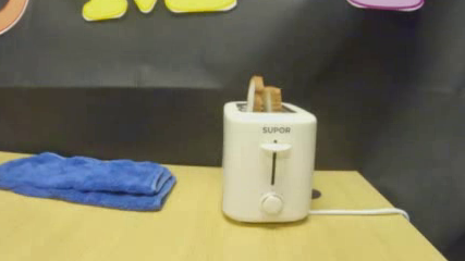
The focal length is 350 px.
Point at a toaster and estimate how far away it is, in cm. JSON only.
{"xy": [268, 136], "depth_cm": 43.5}
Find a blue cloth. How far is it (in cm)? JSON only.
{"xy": [84, 179], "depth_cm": 58.1}
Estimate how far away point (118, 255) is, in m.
0.384
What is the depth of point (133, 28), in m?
0.706
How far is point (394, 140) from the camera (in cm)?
61.1
